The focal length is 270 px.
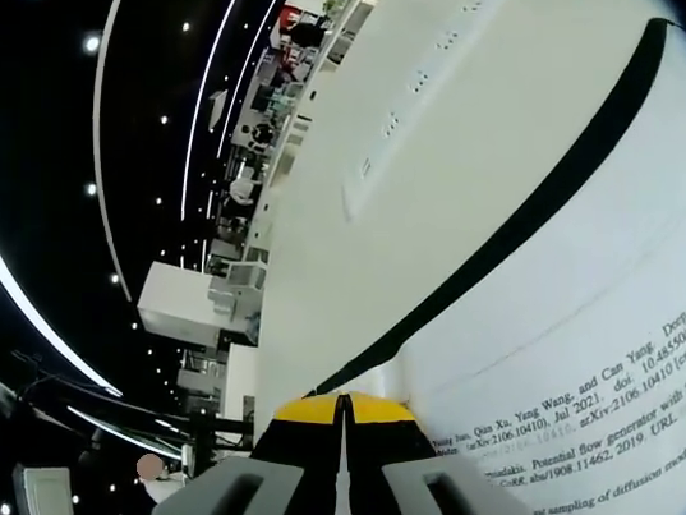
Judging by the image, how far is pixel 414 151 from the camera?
6.07 inches

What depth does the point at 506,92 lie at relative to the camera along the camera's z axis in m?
0.088

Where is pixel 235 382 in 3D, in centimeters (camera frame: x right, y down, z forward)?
(-77.4, 89.1, 168.0)

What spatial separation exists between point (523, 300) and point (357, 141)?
0.813 ft

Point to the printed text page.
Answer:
[583,387]

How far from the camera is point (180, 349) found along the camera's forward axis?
13.242 feet

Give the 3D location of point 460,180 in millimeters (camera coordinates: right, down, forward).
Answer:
(53, -35, 111)

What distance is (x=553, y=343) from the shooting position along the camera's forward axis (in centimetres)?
4.8

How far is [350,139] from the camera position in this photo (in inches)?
11.37

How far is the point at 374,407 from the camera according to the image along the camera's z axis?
9.1 centimetres

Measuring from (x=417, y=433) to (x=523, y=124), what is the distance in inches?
4.70

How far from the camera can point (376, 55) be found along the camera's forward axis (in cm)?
29.8

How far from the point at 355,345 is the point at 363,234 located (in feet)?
0.258

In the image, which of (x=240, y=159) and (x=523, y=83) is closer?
(x=523, y=83)

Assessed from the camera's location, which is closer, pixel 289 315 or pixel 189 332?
pixel 289 315

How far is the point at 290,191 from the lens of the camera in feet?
2.199

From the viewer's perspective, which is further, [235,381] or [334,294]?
[235,381]

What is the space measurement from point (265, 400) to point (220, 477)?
0.394 meters
